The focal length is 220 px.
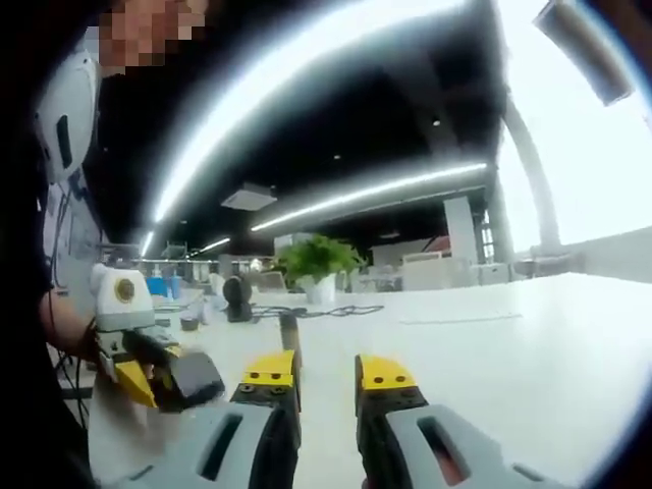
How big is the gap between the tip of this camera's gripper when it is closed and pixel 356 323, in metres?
0.40

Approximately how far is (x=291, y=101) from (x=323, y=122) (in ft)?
1.72

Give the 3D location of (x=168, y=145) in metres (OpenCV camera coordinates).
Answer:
(-2.210, -1.396, 1.919)

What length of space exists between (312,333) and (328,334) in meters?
0.04

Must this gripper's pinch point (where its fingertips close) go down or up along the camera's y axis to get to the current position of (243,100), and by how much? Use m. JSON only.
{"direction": "up", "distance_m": 1.572}

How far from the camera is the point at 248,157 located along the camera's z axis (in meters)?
2.72

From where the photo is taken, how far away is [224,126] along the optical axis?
191.3 cm

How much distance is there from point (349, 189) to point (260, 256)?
2721mm

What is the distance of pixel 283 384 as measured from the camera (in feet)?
0.26

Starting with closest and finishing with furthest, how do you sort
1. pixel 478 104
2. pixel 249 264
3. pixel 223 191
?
pixel 478 104, pixel 223 191, pixel 249 264

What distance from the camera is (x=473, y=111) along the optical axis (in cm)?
192.0

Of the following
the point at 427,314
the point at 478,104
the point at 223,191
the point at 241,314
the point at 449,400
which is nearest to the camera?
the point at 449,400

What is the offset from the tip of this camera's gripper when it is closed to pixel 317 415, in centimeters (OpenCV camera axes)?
(-2.8, 8.7, 2.0)

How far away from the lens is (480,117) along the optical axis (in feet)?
6.57

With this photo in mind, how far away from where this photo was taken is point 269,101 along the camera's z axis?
1814mm

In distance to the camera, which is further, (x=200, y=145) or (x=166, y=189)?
(x=166, y=189)

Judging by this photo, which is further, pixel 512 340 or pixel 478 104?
pixel 478 104

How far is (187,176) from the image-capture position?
2.68 metres

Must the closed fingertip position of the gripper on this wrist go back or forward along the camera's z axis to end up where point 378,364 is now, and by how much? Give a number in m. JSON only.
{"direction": "back", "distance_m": 0.041}

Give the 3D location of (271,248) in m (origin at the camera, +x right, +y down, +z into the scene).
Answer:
(-1.608, -0.084, 5.139)

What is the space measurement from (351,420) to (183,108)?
8.916 feet

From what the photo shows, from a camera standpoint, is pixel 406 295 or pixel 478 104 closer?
pixel 406 295

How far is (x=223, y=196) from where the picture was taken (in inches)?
144.42

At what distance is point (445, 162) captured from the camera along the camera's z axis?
3.13 metres

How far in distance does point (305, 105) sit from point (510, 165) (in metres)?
3.04

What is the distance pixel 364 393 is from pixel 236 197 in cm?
416.2

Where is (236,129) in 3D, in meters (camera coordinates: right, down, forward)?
(-1.225, -1.488, 2.127)
